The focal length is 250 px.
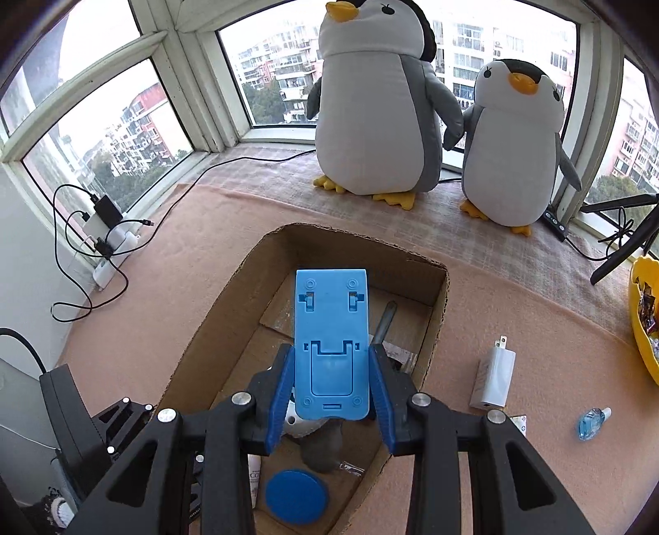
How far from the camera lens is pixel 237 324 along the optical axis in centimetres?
22.7

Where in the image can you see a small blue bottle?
(591, 424)

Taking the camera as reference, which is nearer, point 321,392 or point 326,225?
point 321,392

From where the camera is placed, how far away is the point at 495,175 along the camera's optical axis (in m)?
0.225

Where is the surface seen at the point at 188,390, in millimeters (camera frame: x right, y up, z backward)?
(-126, -93, -185)

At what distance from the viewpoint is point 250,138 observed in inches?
19.91

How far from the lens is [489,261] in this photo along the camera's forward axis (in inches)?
9.86

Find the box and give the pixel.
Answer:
(437, 296)

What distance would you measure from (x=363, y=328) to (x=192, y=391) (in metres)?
0.175

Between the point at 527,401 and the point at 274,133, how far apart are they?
0.631 meters

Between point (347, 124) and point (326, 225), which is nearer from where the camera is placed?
point (347, 124)

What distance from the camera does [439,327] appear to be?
0.154 meters

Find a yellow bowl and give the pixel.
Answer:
[643,321]

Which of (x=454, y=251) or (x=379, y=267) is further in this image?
(x=454, y=251)

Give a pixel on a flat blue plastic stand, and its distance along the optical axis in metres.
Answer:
(332, 329), 0.115 metres

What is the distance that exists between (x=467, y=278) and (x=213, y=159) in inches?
23.02

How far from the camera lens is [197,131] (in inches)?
18.55

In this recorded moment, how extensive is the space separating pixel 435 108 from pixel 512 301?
23.2 cm

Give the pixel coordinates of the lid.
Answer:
[297, 496]

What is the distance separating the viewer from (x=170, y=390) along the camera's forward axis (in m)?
0.168

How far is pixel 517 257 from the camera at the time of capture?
0.807 feet

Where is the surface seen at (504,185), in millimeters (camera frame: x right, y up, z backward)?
(200, 115, -226)

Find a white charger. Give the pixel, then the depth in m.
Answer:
(494, 379), 0.156 m
